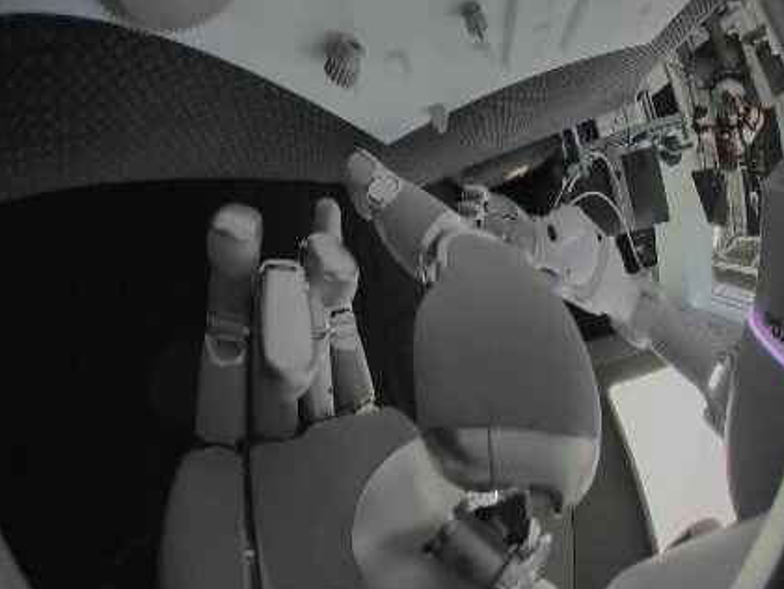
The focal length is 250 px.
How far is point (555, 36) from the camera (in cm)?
15.1
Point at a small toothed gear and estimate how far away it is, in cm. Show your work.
Location: (345, 53)
Opposite edges: (338, 85), (349, 37)
Size in pixels = sqrt((349 - 338)^2 + (85 - 37)^2) = 49 px
True size: about 2.4 cm
Depth = focal length * true size / size in pixels = 250 * 2.4 / 49 = 12.2 cm
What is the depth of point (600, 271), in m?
0.30
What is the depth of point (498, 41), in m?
0.16
